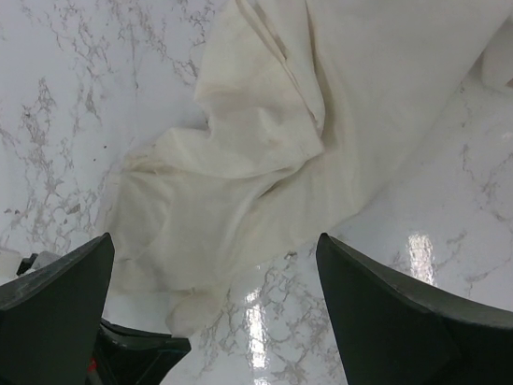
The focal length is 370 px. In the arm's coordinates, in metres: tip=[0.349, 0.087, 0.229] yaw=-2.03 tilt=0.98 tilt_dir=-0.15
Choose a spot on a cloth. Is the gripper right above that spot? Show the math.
Cloth: pixel (295, 170)
Going straight down, the gripper lands at: (310, 226)
Gap right in the picture ≈ -0.013 m
Gap up in the picture ≈ 0.053 m
Picture right, in the arm's axes = (cos(yaw), sin(yaw)) = (cos(-2.03), sin(-2.03)) = (-0.443, -0.896)
Picture up, in the arm's axes = (-sin(yaw), cos(yaw)) = (0.896, -0.443)
Move = gap right × picture right + gap up × picture up = -0.013 × (-0.443, -0.896) + 0.053 × (0.896, -0.443) = (0.053, -0.012) m
New position = tip + move = (0.349, 0.087) + (0.053, -0.012) = (0.402, 0.075) m
Length of the move = √(0.053² + (-0.012)²) = 0.054 m
Lined up (within 0.02 m)? 0.054 ≥ 0.02, so no
